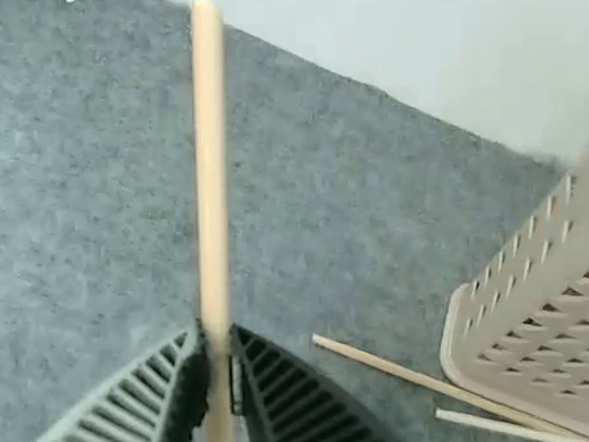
1. Which of pixel 174,197 and the held stick near 206,161 is the camera farther from?
Pixel 174,197
2. farther from camera: pixel 302,177 or pixel 486,428?
Pixel 302,177
3. Pixel 509,77: more than 700 millimeters from the lens or not? Reply YES or NO.
NO
4. Camera distance of pixel 469,407? No need to be exact.
~319 millimeters
5. Who is nearer to the camera, pixel 571,392 or pixel 540,77?
Pixel 571,392
